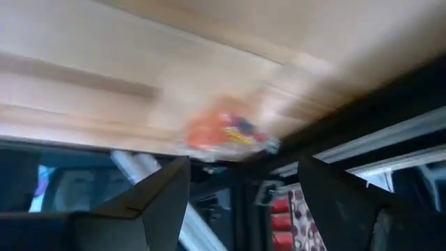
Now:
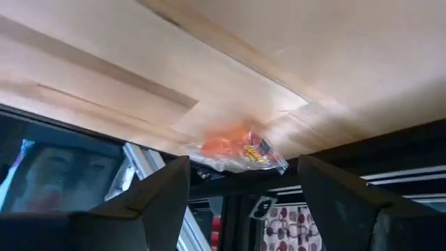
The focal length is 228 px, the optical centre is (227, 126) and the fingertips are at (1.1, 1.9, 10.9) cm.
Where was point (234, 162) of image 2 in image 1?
[221, 148]
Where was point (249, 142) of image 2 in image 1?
[229, 124]
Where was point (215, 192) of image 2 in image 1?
[221, 186]
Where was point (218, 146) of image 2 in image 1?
[200, 135]
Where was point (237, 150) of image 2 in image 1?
[219, 135]
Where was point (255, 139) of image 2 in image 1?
[234, 118]
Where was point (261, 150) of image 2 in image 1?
[244, 130]
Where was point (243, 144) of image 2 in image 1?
[223, 127]
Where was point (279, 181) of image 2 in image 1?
[277, 162]
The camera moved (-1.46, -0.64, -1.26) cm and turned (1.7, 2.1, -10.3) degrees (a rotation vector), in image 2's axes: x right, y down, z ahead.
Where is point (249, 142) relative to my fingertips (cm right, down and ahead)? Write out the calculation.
Same point in image 1: (229, 124)
Lens distortion: small
With the camera's turn undone = (229, 124) rotated by (-1.7, -2.1, 10.3) degrees = (220, 130)
Shift in x = 220 - 249 = -29 px
Pixels from centre = 220 - 227 = -7 px
Depth = (focal length * move right - pixels from centre * move ahead) / shift = (228 * (-1.46) - (-7) * (-1.26)) / (-29) = (-332.88 - 8.82) / (-29) = -341.7 / (-29) = 11.8 cm
Right of the camera = (x - centre x) * depth / focal length = (249 - 227) * 11.8 / 228 = 1.1 cm
Down from the camera = (y - centre y) * depth / focal length = (142 - 126) * 11.8 / 228 = 0.8 cm
From the fingertips = (right, down, depth) - fingertips = (1.1, 0.8, 11.8) - (1.1, 1.9, 10.9) = (0.0, -1.1, 0.9) cm
Would closing now pinch that exact spot? maybe
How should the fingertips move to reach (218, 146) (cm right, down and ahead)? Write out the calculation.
Same point in image 1: (200, 135)
Lens distortion: small
With the camera's turn undone = (200, 135) rotated by (-1.7, -2.1, 10.3) degrees = (190, 136)
Shift in x = 190 - 218 = -28 px
Pixels from centre = 190 - 227 = -37 px
Depth = (focal length * move right - pixels from centre * move ahead) / shift = (228 * (-1.46) - (-37) * (-1.26)) / (-28) = (-332.88 - 46.62) / (-28) = -379.5 / (-28) = 13.6 cm
Right of the camera = (x - centre x) * depth / focal length = (218 - 227) * 13.6 / 228 = -0.5 cm
Down from the camera = (y - centre y) * depth / focal length = (146 - 126) * 13.6 / 228 = 1.2 cm
From the fingertips = (right, down, depth) - fingertips = (-0.5, 1.2, 13.6) - (1.1, 1.9, 10.9) = (-1.6, -0.7, 2.7) cm
Would closing now pinch that exact spot? no
